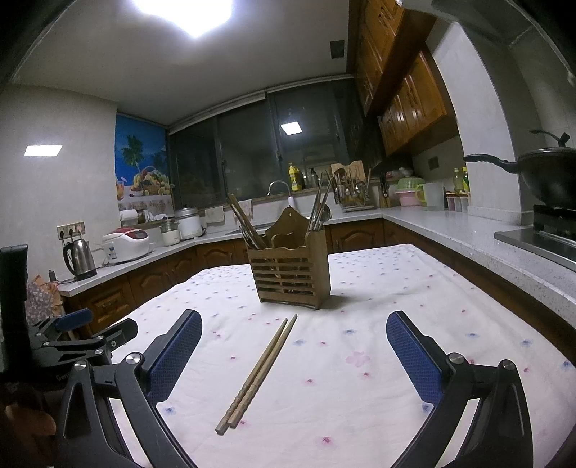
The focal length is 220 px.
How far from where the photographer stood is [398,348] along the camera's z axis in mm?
91

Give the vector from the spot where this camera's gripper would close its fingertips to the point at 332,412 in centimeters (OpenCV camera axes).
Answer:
(3.6, 11.9, 3.4)

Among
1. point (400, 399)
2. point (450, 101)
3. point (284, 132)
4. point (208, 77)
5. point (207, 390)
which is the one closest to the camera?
point (400, 399)

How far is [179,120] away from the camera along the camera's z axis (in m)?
2.158

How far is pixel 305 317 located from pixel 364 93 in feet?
6.563

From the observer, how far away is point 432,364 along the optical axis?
2.38 inches

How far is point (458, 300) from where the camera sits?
11.10 inches

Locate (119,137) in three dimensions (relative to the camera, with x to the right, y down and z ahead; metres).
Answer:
(-1.706, -1.077, 1.480)

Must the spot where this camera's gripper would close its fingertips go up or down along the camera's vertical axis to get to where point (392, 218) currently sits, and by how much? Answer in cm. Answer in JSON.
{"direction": "up", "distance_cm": 18.6}

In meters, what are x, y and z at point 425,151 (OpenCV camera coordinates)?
(1.129, -0.809, 1.511)

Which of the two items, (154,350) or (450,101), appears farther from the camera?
(450,101)

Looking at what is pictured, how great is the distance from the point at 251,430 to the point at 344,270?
1.512 ft

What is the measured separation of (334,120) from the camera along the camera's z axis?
1958mm

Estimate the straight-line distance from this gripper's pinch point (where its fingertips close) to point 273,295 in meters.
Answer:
0.321

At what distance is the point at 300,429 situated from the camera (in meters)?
0.149

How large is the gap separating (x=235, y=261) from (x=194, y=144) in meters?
1.656

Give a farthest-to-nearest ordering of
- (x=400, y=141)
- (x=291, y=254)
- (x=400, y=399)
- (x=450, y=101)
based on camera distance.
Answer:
(x=400, y=141), (x=450, y=101), (x=291, y=254), (x=400, y=399)

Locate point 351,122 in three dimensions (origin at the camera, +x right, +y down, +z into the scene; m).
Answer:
(0.598, -1.259, 1.930)

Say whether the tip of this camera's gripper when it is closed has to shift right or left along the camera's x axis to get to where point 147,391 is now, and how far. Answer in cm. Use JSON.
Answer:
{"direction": "left", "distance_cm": 5.1}

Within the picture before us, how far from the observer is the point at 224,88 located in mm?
1787

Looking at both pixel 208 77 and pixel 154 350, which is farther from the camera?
pixel 208 77

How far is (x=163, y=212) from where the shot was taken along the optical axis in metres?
2.180

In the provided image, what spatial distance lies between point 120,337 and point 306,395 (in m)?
0.185

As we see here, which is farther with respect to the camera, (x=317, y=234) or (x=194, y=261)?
(x=194, y=261)

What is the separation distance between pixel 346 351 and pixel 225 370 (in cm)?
15.8

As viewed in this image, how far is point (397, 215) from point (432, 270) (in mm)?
783

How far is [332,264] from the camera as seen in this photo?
0.642 m
